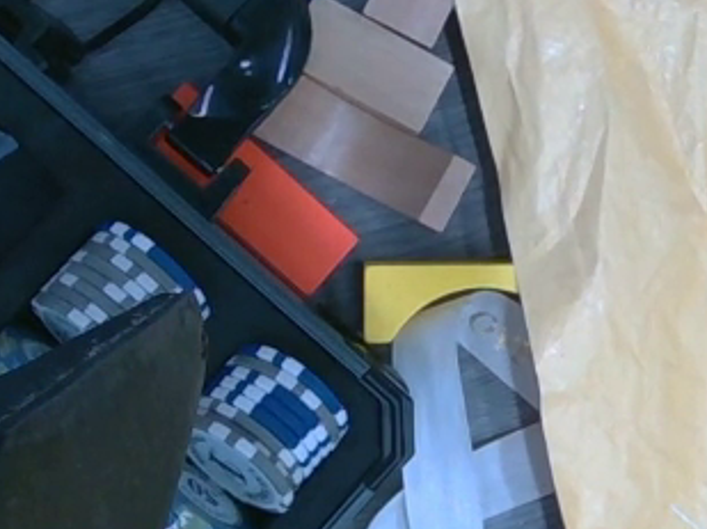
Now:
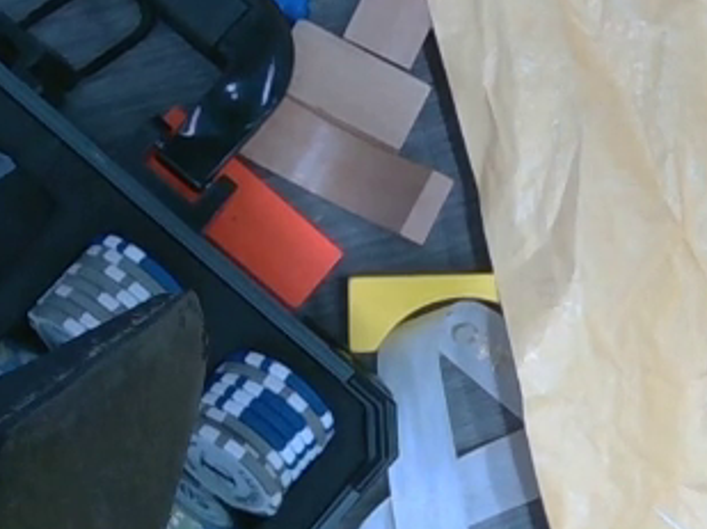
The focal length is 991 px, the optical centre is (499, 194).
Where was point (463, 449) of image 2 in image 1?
[478, 442]
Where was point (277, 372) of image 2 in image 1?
[290, 367]
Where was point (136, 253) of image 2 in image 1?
[144, 241]
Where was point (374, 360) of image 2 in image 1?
[389, 351]
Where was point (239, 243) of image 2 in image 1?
[251, 229]
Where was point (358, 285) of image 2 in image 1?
[374, 272]
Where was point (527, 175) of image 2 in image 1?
[550, 162]
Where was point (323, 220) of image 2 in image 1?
[338, 204]
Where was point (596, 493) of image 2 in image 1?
[613, 491]
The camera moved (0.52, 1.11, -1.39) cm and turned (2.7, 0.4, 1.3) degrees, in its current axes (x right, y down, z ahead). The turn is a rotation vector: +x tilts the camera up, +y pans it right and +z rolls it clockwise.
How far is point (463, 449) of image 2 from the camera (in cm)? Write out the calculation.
Same point in image 1: (478, 442)
Lens distortion: small
Without the rotation = (478, 442) rotated by (-2.7, -0.4, -1.3) degrees = (477, 493)
Parallax in y = 493 − 449 = 44 px
Pixels from centre = 493 − 194 = 299 px
Depth = (focal length × move down − pixels from centre × move ahead) / parallax = (991 × 1.11 − 299 × (-1.39)) / 44 = (1100.01 − (-415.61)) / 44 = 1515.62 / 44 = 34.4 cm
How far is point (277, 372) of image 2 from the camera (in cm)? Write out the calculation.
Same point in image 1: (290, 367)
Lens distortion: small
Without the rotation = (290, 367) rotated by (-2.7, -0.4, -1.3) degrees = (285, 421)
Parallax in y = 421 − 372 = 49 px
Pixels from centre = 421 − 194 = 227 px
Depth = (focal length × move down − pixels from centre × move ahead) / parallax = (991 × 1.11 − 227 × (-1.39)) / 49 = (1100.01 − (-315.53)) / 49 = 1415.54 / 49 = 28.9 cm
